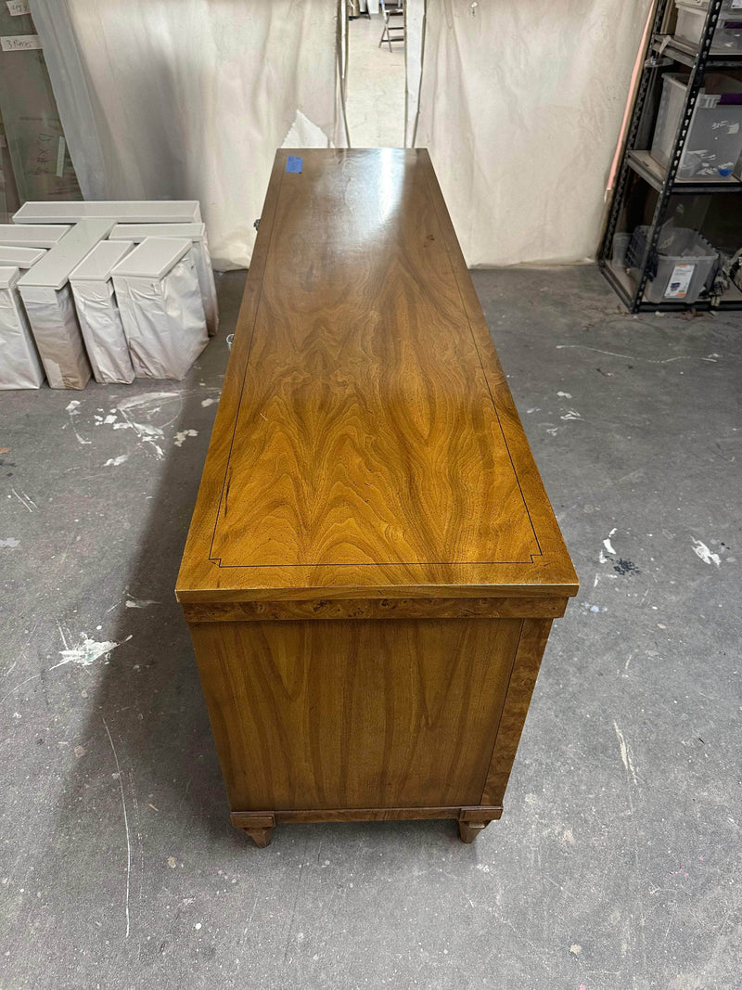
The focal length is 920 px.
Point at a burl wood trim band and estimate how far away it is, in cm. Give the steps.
Pixel: (376, 609)
Endpoints: (183, 611), (566, 606)
Size in the image = √((566 - 183)² + (611 - 606)²) = 383 px
Physical size ≈ 52.0 cm
Distance = focal length × physical size / size in the image = 920 × 52.0 / 383 = 124.9 cm
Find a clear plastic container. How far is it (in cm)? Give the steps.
Pixel: (675, 263)
Endpoints: (628, 250), (712, 276)
Size in the image = √((712 - 628)² + (276 - 250)²) = 88 px
Physical size ≈ 27.1 cm
Distance = focal length × physical size / size in the image = 920 × 27.1 / 88 = 283.3 cm
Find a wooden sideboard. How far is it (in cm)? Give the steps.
Pixel: (365, 515)
Endpoints: (360, 153), (375, 816)
Size in the image = √((375 - 360)² + (816 - 153)²) = 663 px
Physical size ≈ 100.7 cm
Distance = focal length × physical size / size in the image = 920 × 100.7 / 663 = 139.7 cm
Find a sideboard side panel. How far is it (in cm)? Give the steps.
Pixel: (356, 708)
Endpoints: (211, 713), (502, 705)
Size in the image = √((502 - 211)² + (713 - 705)²) = 291 px
Physical size ≈ 43.2 cm
Distance = focal length × physical size / size in the image = 920 × 43.2 / 291 = 136.6 cm
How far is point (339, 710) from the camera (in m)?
1.37
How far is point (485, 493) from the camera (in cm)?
135.8
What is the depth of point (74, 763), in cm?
166.0
